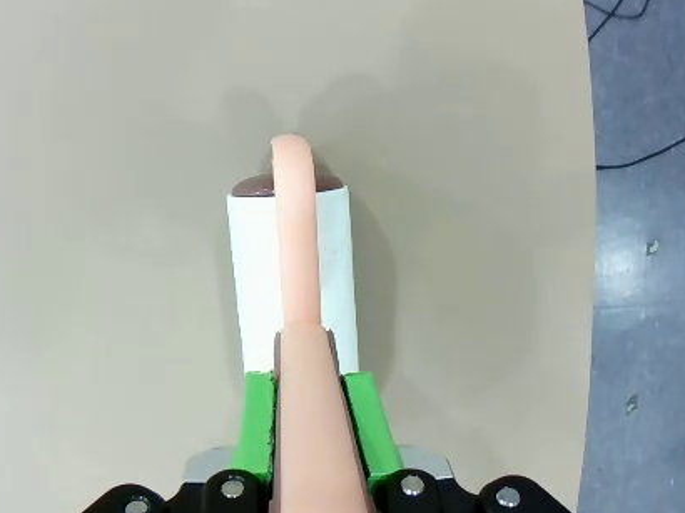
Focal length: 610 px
Say which is nearer to the lens: the spot at (69, 164) or the spot at (675, 512).
Answer: the spot at (69, 164)
Using depth, how far is the spot at (9, 234) from the spot at (159, 248)? No need to be exact.
Answer: around 83 mm
what is distance of the spot at (483, 431) to the camera
No need to be exact.
Answer: around 253 mm
Is the spot at (9, 234) nearer than 500 mm to the camera or not? Reply YES or NO.
Answer: YES
